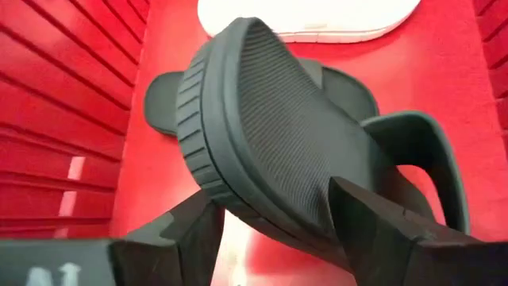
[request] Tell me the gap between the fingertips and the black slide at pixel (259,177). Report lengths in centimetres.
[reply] 3.3cm
